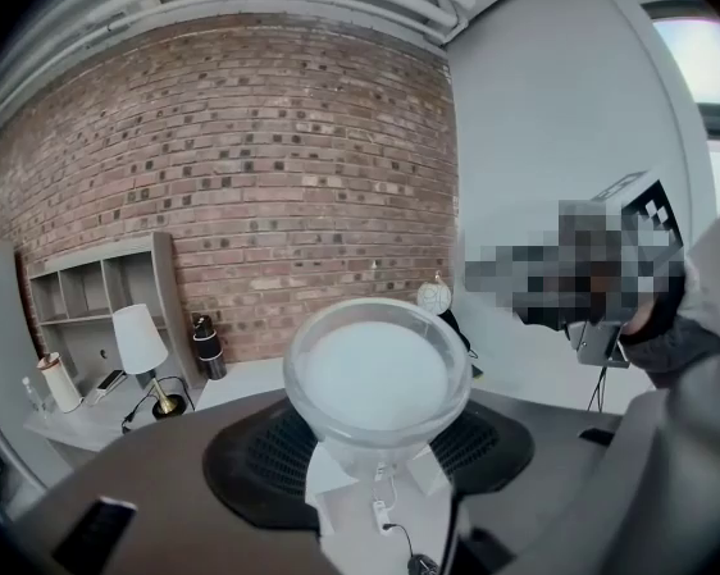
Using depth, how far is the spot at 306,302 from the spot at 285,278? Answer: approx. 138 mm
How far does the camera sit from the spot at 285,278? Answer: approx. 764 mm
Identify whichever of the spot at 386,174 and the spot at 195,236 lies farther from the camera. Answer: the spot at 386,174
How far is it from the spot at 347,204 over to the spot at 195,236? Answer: approx. 622 mm
